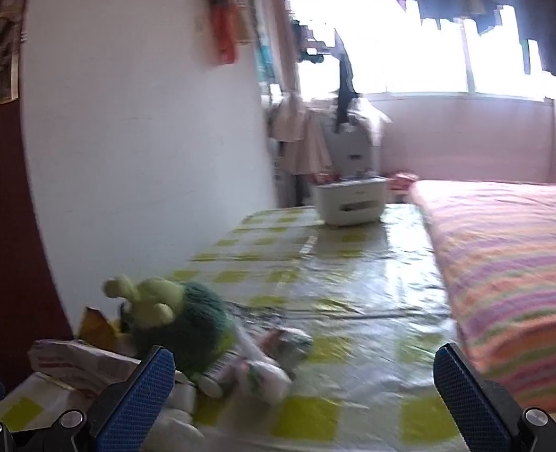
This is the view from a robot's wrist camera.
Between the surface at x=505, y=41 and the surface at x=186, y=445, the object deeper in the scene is the surface at x=505, y=41.
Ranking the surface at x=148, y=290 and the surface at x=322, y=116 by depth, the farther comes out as the surface at x=322, y=116.
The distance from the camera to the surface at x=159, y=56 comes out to 943 mm.
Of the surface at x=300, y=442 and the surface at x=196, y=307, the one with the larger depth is the surface at x=196, y=307.
